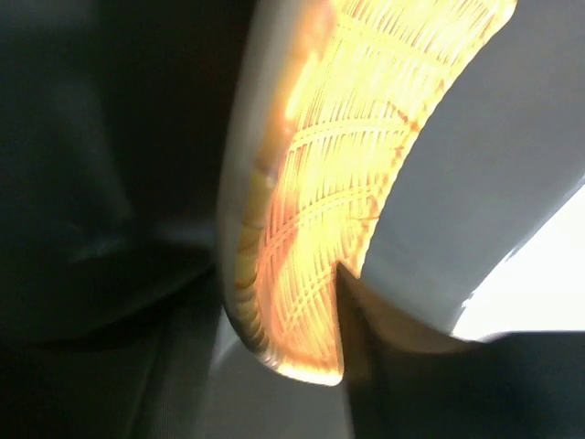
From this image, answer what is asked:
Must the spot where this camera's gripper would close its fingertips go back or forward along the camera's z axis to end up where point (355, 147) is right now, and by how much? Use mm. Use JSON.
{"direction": "forward", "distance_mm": 32}

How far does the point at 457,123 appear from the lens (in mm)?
239

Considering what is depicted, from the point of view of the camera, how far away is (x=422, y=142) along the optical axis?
0.839ft

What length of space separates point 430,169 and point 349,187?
0.101 meters

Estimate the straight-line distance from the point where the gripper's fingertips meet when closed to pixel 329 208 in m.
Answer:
0.050

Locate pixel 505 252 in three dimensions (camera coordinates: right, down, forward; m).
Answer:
(0.161, 0.023, 0.271)

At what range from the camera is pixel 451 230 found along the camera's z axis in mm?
279

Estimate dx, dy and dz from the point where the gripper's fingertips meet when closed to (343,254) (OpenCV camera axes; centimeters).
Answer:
(3.4, 0.1, 5.2)

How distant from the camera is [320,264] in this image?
7.37 inches

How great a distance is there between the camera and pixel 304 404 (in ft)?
0.714

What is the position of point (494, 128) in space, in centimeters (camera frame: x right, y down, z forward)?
(13.2, -6.1, 23.2)

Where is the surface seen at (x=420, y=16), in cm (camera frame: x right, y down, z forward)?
(5.6, -9.1, 15.6)

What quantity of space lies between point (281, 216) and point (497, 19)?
0.546ft

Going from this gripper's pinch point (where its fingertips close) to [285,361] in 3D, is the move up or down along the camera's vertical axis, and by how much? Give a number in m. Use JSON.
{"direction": "down", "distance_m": 0.035}

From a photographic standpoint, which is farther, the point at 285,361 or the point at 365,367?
the point at 285,361

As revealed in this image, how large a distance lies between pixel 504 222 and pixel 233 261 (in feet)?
0.815

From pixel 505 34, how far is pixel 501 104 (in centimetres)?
4.0

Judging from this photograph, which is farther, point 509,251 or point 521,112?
point 509,251

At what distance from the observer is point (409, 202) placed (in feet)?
0.924

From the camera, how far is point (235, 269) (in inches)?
3.04

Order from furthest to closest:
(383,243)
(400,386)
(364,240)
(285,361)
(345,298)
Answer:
(383,243)
(364,240)
(285,361)
(345,298)
(400,386)

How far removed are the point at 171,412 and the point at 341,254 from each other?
0.136 meters

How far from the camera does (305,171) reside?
158mm

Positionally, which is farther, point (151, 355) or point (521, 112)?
point (521, 112)

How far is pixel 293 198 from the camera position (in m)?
0.156

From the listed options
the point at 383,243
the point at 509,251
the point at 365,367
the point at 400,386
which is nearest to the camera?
the point at 400,386

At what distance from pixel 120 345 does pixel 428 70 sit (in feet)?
0.627
